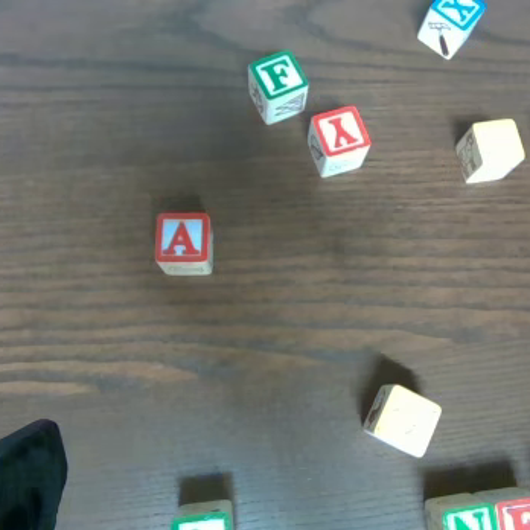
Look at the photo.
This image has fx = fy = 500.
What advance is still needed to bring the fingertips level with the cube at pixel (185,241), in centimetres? I'd say 19.4 centimetres.
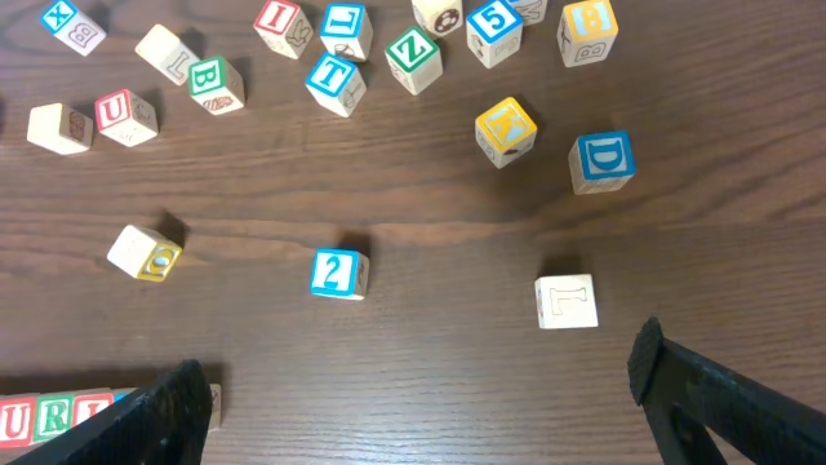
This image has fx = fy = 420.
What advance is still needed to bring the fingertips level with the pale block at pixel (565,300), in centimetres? I'd say 13.5 centimetres.
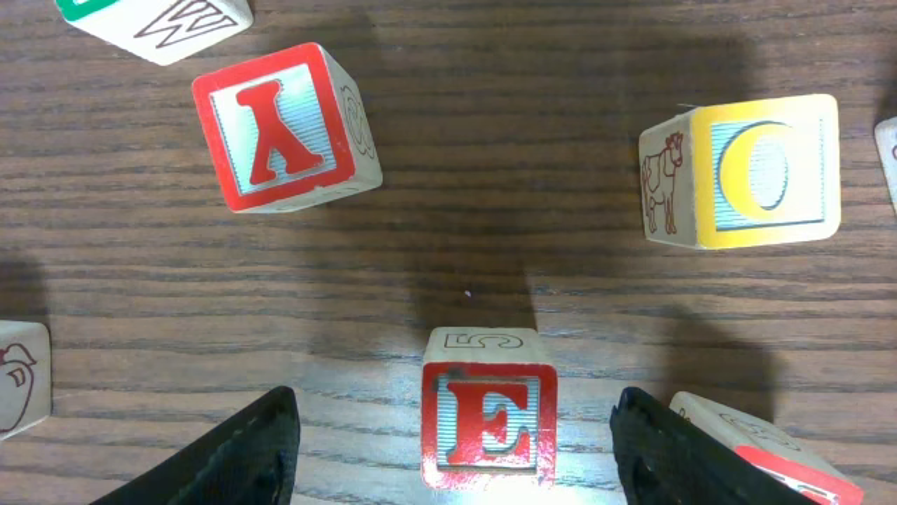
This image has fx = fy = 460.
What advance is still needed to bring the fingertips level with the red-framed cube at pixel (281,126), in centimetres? I'd say 2.7 centimetres.
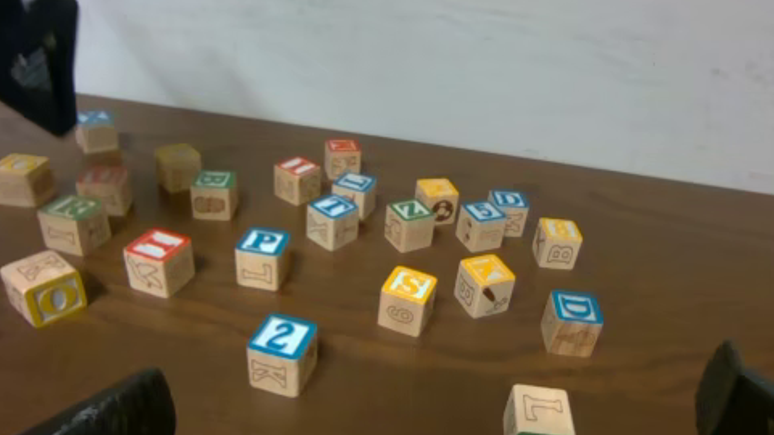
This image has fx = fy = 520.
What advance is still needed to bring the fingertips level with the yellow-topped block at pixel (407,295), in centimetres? I'd say 21.2 centimetres.
